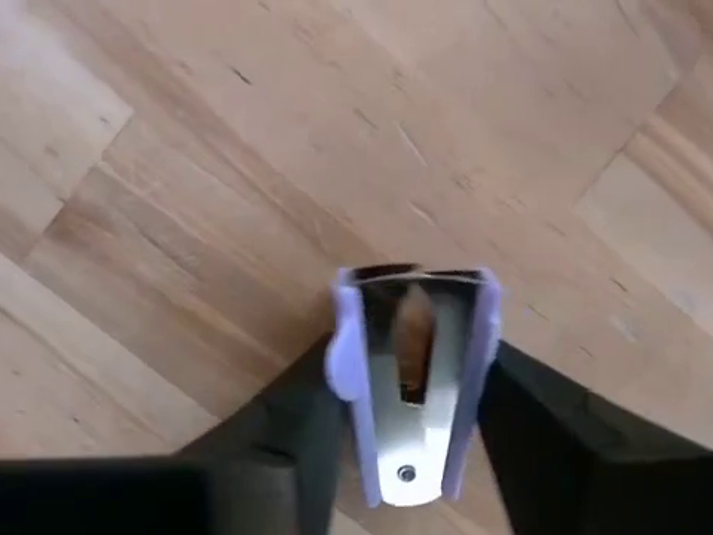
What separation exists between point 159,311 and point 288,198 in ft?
0.13

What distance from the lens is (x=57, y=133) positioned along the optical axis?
0.11m

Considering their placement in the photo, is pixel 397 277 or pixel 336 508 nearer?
pixel 397 277

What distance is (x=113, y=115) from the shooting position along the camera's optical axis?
0.11 meters

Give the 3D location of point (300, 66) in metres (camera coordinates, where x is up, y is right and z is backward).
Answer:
(0.044, -0.012, -0.107)

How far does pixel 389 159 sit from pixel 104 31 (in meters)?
0.07

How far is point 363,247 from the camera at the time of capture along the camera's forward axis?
0.11m

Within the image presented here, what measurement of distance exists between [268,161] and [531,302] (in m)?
0.07

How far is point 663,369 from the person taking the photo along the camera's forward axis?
116 mm

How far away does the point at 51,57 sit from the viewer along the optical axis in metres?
0.11

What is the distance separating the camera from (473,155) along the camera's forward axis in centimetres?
10.9

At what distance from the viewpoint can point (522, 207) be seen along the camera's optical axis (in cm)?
11.1

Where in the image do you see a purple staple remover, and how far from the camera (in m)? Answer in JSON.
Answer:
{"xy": [412, 390], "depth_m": 0.094}

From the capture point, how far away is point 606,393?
0.12 metres

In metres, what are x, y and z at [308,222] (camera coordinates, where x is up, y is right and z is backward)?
(0.010, -0.011, -0.111)

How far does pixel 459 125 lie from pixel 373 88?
0.83 inches

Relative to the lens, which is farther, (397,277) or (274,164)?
(274,164)
